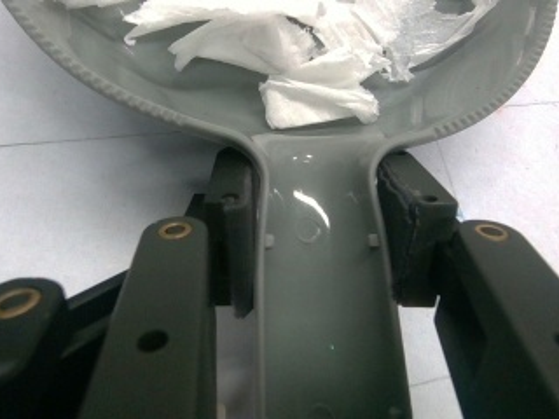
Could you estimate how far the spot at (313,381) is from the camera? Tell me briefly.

Roughly 71 mm.

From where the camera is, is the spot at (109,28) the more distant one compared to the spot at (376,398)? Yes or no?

Yes.

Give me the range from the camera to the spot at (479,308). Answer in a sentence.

The spot at (479,308) sits about 61 mm away.

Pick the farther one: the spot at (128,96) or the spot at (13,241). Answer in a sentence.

That's the spot at (13,241).

